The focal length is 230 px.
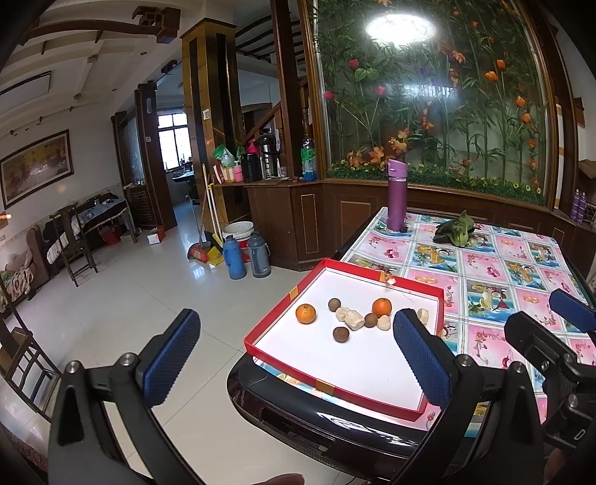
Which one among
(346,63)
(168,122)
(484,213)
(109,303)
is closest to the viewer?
(484,213)

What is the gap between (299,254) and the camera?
179.1cm

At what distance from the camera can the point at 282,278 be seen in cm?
179.7

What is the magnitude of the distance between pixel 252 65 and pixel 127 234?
3.719m

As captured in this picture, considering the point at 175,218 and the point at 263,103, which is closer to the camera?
the point at 175,218

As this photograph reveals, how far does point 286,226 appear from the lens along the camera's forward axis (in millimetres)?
1709

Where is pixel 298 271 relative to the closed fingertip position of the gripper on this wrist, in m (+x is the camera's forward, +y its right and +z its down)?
(1.728, 0.024, 0.170)

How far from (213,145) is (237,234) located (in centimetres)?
83.7

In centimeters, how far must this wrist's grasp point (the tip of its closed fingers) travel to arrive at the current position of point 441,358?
8.6

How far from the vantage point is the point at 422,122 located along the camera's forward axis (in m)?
1.114

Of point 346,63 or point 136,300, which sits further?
point 136,300

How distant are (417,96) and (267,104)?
454.0 centimetres

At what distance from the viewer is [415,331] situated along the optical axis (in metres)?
0.081

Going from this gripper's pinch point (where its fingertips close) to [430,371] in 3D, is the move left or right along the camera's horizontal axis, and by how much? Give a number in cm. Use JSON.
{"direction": "right", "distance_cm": 5.1}

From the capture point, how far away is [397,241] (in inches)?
23.60

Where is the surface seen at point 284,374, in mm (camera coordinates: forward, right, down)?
(272, -15, 171)

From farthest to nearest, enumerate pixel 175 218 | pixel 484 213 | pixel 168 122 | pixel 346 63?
pixel 168 122
pixel 175 218
pixel 346 63
pixel 484 213

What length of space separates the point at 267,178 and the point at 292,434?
1791 millimetres

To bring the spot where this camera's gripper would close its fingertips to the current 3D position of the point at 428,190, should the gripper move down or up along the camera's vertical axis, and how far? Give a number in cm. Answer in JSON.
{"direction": "up", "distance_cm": 37.7}

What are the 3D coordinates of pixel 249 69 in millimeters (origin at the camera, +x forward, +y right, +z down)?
(3272, -847, -3278)

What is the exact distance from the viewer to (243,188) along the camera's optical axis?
217.9cm

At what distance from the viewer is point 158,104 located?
348.4 centimetres

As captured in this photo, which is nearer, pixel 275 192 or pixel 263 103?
pixel 275 192

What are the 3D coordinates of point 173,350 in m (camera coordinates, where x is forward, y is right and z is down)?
(0.076, -0.049, 0.042)

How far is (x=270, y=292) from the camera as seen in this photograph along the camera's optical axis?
1.638 m

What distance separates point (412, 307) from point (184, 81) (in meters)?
2.555

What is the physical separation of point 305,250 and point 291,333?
4.795ft
